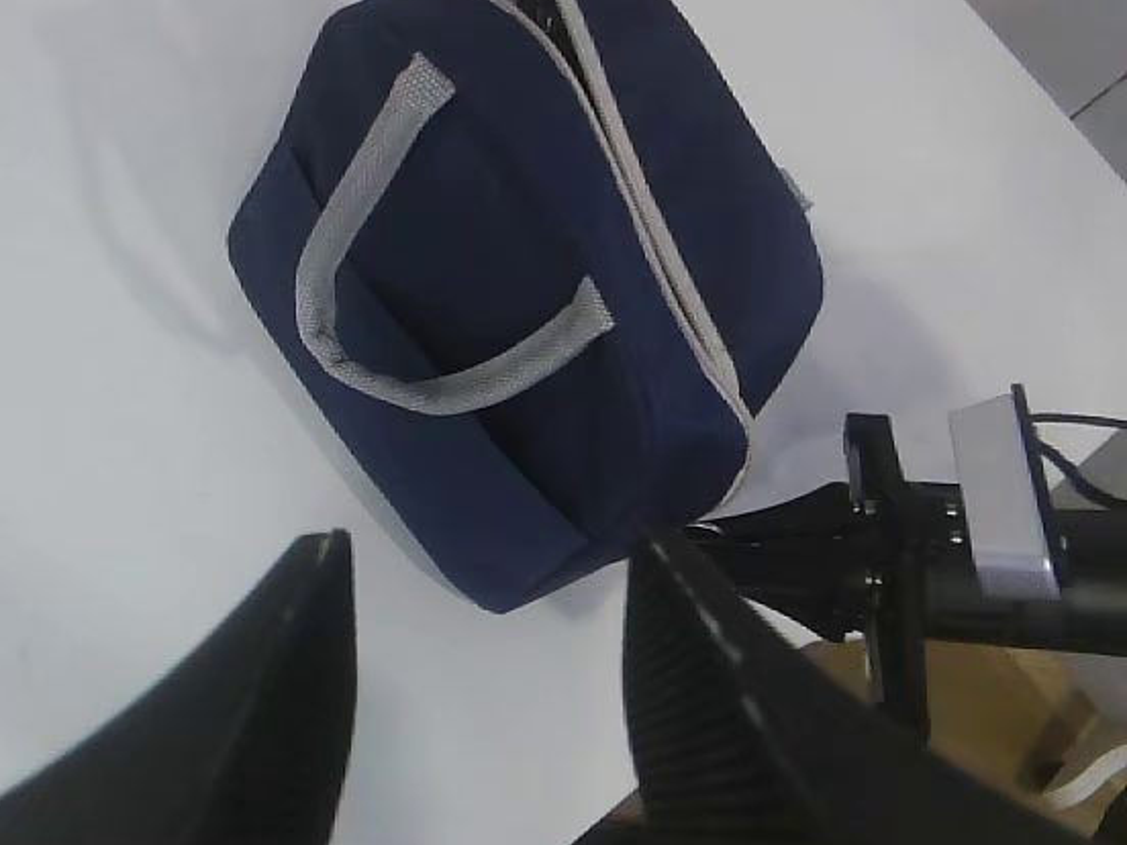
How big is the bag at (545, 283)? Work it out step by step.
Real size ≈ 22.6 cm
Edges: (366, 1), (693, 516)
Apparent size = √((693 − 366)² + (516 − 1)²) = 610 px
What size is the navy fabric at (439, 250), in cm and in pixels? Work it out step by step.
Real size ≈ 23.5 cm
Edges: (327, 25), (597, 565)
Apparent size = √((597 − 327)² + (565 − 25)²) = 604 px
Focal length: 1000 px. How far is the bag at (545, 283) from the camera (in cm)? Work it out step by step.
Distance = focal length × real size ÷ apparent size = 1000 × 22.6 ÷ 610 = 37.0 cm
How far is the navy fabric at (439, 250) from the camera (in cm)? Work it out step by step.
Distance = focal length × real size ÷ apparent size = 1000 × 23.5 ÷ 604 = 38.9 cm
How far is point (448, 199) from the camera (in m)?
0.367
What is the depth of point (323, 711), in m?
0.100
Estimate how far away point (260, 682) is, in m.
0.084
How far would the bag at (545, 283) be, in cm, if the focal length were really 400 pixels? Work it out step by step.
Distance = focal length × real size ÷ apparent size = 400 × 22.6 ÷ 610 = 14.8 cm
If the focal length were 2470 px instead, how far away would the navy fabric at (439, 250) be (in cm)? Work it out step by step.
Distance = focal length × real size ÷ apparent size = 2470 × 23.5 ÷ 604 = 96.1 cm
